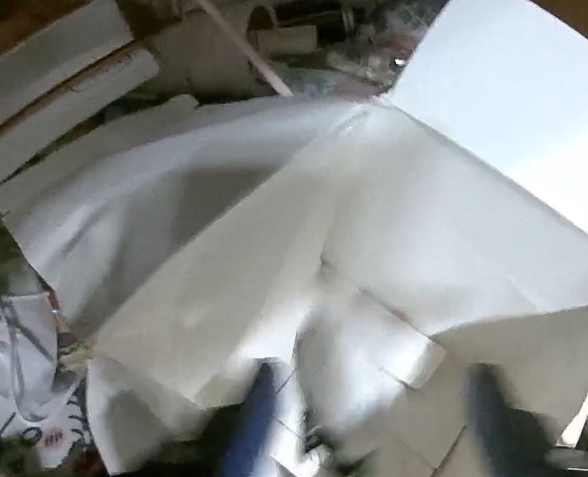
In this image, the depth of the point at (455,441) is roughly twenty-four centimetres.
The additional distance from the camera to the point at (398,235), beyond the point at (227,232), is eight centimetres.
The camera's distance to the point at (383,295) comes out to twenty-eight centimetres.
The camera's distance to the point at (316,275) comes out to twenty-nine centimetres.
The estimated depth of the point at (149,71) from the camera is twenty-six centimetres.
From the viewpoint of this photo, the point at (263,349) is twenty-five centimetres away.
